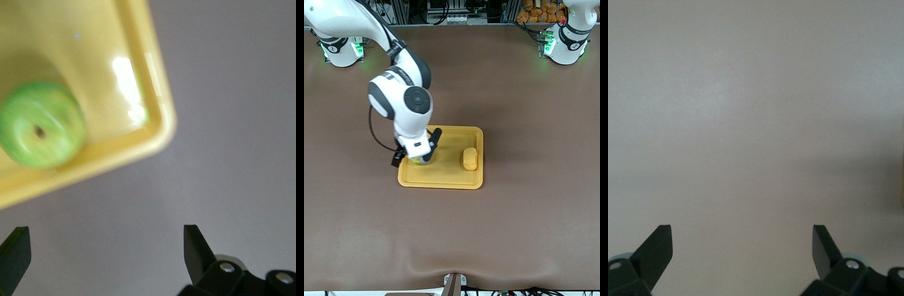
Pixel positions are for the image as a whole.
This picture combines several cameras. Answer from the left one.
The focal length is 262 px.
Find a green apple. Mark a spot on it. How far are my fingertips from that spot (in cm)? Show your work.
Where the fingertips would meet: at (107, 230), depth ~ 16.4 cm
Green apple: at (40, 125), depth ~ 21.6 cm
Forward = object depth - fingertip depth = 21.6 - 16.4 = 5.2 cm
Right of the fingertips ~ -5.8 cm
Down from the fingertips ~ -6.8 cm
Total distance = sqrt(forward**2 + right**2 + down**2) = sqrt(5.2**2 + (-5.8)**2 + (-6.8)**2) = 10.3 cm
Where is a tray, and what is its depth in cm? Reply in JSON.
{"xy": [144, 74], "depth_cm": 26.7}
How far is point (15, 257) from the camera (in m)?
0.129
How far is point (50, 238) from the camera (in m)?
0.346
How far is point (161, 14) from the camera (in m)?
0.262
